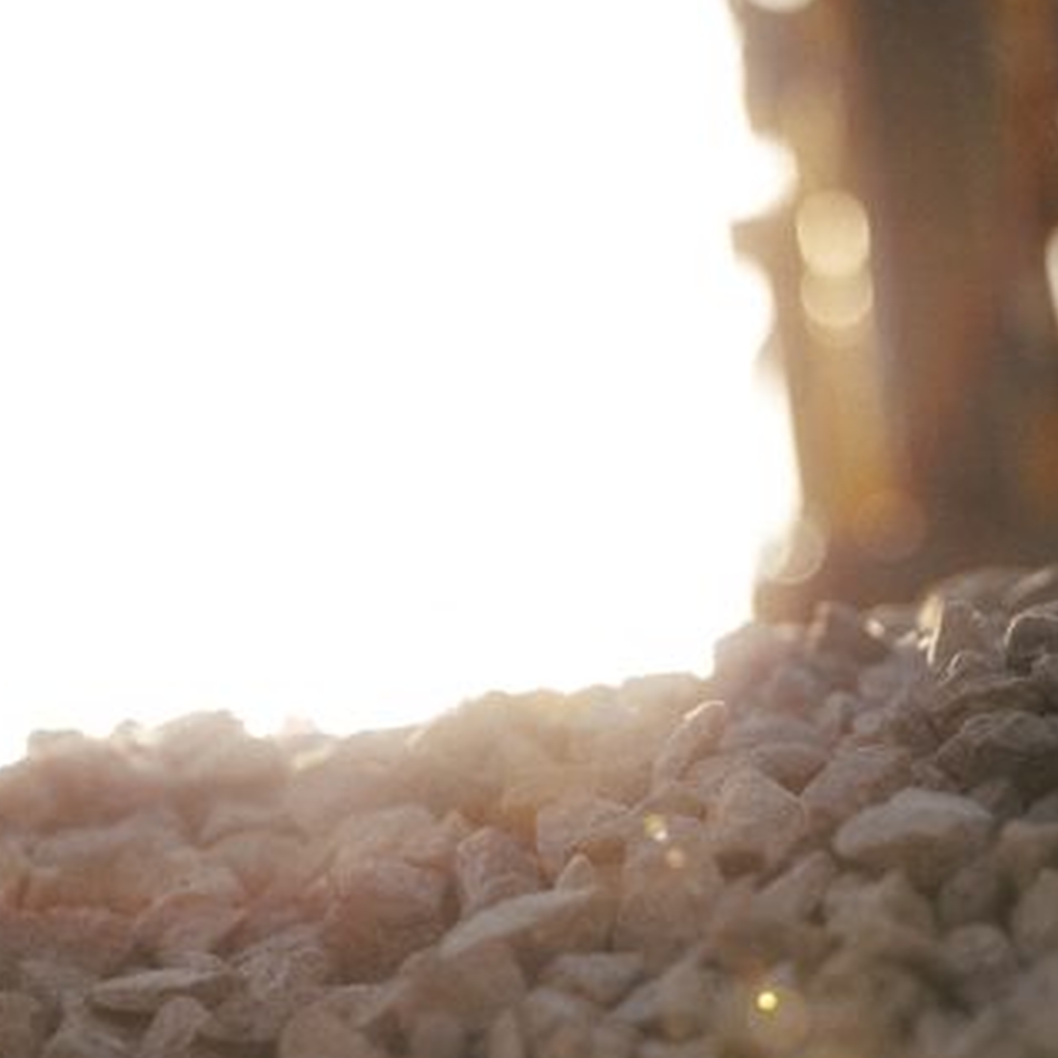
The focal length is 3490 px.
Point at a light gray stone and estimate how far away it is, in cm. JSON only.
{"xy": [916, 836], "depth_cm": 48.6}
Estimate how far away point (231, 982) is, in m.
0.530
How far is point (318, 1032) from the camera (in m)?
0.491
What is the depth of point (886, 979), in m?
0.457
